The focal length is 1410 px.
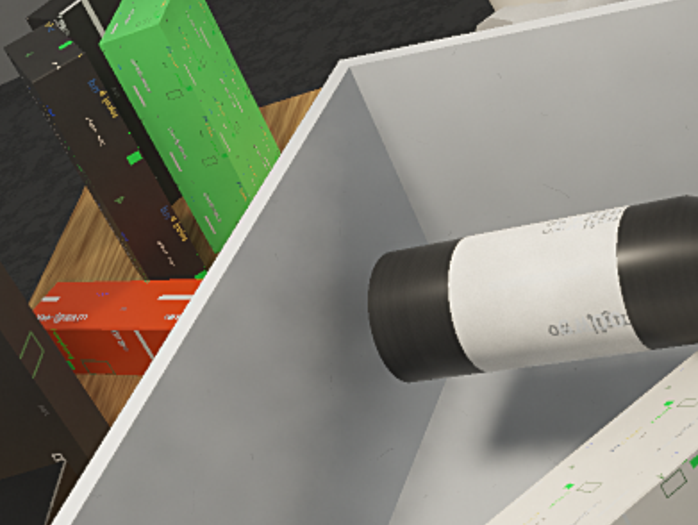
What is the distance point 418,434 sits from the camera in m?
0.697

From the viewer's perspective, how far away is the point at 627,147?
65.3 cm

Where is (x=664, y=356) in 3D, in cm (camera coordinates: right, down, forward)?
(15.3, 4.6, 67.8)

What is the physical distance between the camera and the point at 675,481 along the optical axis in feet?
1.564

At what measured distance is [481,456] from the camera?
0.672 metres

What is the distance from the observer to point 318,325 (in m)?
0.624

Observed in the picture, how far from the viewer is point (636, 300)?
548 millimetres

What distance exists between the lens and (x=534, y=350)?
0.581 m

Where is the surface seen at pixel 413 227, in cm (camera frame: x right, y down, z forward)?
(3.3, -1.8, 71.7)

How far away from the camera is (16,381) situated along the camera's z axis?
29.19 inches

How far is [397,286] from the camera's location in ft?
1.983

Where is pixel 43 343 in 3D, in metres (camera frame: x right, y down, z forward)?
(-0.165, 0.044, 0.761)
